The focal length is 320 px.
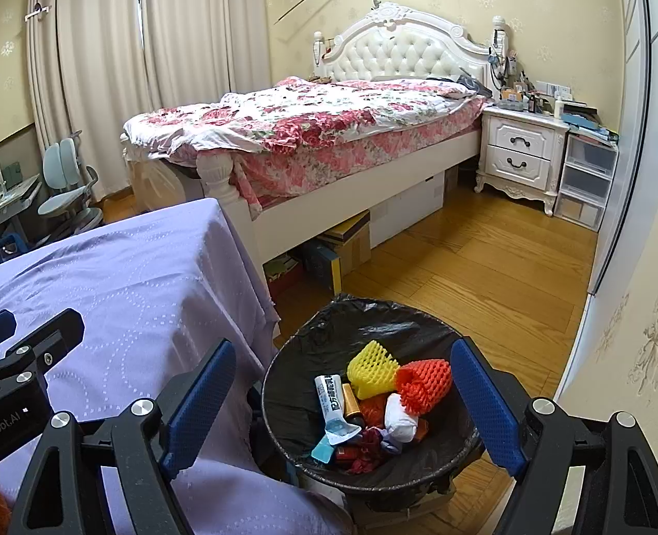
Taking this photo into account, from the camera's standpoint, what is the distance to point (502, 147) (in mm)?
1572

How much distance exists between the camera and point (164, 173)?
3.604 ft

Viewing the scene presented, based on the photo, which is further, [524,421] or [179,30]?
[179,30]

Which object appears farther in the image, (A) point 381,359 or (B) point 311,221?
(B) point 311,221

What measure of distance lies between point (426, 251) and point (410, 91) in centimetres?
84.9

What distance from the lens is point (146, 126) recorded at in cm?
151.1

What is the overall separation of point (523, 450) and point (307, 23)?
3658mm

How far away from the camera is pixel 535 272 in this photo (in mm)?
1168

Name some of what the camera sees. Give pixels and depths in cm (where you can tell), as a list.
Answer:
- yellow foam net (369,362)
- red foam net (424,382)
- white milk-powder packet (331,398): 38.6 cm
- purple-covered table (136,287): 32.7 cm
- white nightstand (520,152): 150.4 cm
- black-lined trash bin (292,380): 39.6 cm

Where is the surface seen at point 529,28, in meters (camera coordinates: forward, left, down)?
(1.342, -1.305, -1.582)

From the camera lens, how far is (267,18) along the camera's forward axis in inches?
107.17

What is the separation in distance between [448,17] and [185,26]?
2330 mm

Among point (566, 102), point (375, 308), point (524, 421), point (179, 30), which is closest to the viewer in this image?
point (524, 421)

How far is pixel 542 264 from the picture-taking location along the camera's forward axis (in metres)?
1.206

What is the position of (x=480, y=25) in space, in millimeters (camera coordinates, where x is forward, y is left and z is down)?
(1570, -1041, -1703)

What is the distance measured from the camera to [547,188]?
1483 mm

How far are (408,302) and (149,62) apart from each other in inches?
115.68

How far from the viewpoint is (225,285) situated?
46.6 cm
